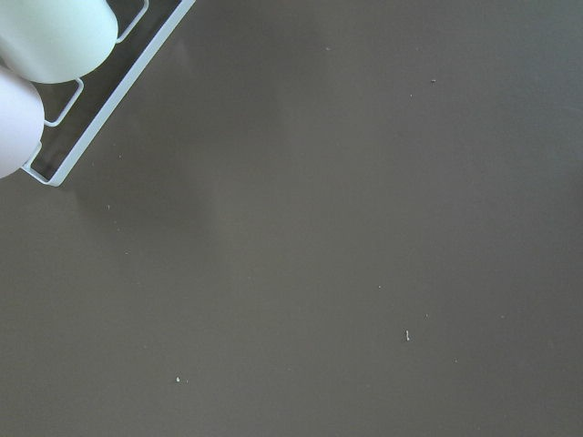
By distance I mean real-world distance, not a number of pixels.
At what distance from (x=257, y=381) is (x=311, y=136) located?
8.06 inches

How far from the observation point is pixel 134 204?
0.352 meters

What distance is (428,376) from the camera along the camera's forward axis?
0.336 meters

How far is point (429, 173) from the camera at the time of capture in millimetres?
344

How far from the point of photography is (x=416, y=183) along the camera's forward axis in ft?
1.128

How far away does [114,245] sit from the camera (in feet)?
1.153

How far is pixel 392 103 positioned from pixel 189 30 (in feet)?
0.592

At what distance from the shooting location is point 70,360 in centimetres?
34.8

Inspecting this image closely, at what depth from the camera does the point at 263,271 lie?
345 mm

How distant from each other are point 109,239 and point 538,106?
36.8cm

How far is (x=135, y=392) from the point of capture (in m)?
0.345

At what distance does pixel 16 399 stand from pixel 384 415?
302 mm

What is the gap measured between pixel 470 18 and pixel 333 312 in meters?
0.267

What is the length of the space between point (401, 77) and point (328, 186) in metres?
0.108

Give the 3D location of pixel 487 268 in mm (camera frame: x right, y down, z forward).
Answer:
(156, 38, 338)

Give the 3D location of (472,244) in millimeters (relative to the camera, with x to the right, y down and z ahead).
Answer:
(145, 19, 340)

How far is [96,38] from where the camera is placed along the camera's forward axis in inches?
10.33

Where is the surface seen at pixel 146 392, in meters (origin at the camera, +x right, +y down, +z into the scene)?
(-0.119, 0.140, 0.344)
